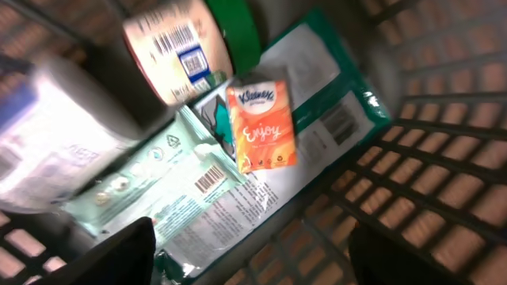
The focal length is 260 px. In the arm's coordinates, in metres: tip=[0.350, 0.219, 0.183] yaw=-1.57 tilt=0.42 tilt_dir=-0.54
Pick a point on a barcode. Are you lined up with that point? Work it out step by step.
Barcode: pixel (214, 175)
Spot straight below the gripper: (219, 166)
Gap right in the image ≈ -0.004 m
Gap up in the image ≈ -0.008 m
Image right, in the arm's axes = (cos(yaw), sin(yaw)) = (cos(-1.57), sin(-1.57)) = (0.001, -1.000)
Image up, in the arm's axes = (-sin(yaw), cos(yaw)) = (1.000, 0.001)
Move = gap right · image right + gap up · image up = -0.004 · (0.001, -1.000) + (-0.008) · (1.000, 0.001) = (-0.008, 0.004) m
Goal = tip + move = (0.350, 0.219) + (-0.008, 0.004) = (0.342, 0.223) m
Length of the move = √((-0.008)² + 0.004²) = 0.009 m
Lined up (within 0.02 m)? 0.009 < 0.02, so yes
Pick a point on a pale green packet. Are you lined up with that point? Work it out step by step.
Pale green packet: pixel (180, 172)
Spot straight below the gripper: (219, 166)
Gap right in the image ≈ -0.033 m
Gap up in the image ≈ -0.005 m
Image right, in the arm's axes = (cos(yaw), sin(yaw)) = (cos(-1.57), sin(-1.57)) = (0.001, -1.000)
Image up, in the arm's axes = (-sin(yaw), cos(yaw)) = (1.000, 0.001)
Move = gap right · image right + gap up · image up = -0.033 · (0.001, -1.000) + (-0.005) · (1.000, 0.001) = (-0.005, 0.033) m
Goal = tip + move = (0.350, 0.219) + (-0.005, 0.033) = (0.345, 0.252) m
Length of the move = √((-0.005)² + 0.033²) = 0.033 m
Lined up (within 0.02 m)? 0.033 ≥ 0.02, so no
